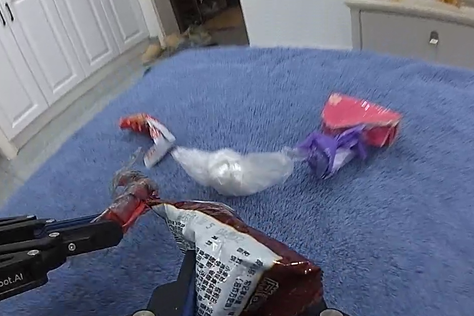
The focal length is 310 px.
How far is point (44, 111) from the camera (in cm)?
169.7
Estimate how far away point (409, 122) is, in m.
0.28
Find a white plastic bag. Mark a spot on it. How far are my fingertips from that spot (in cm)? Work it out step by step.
Where the fingertips would meet: pixel (237, 267), depth ≈ 12.9 cm
White plastic bag: pixel (233, 173), depth ≈ 23.7 cm
Forward = object depth − fingertip depth = 23.7 − 12.9 = 10.8 cm
Right of the fingertips ≈ -0.2 cm
Down from the fingertips ≈ -4.4 cm
Total distance = √(forward² + right² + down²) = √(10.8² + (-0.2)² + (-4.4)²) = 11.7 cm
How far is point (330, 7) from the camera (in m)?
1.20
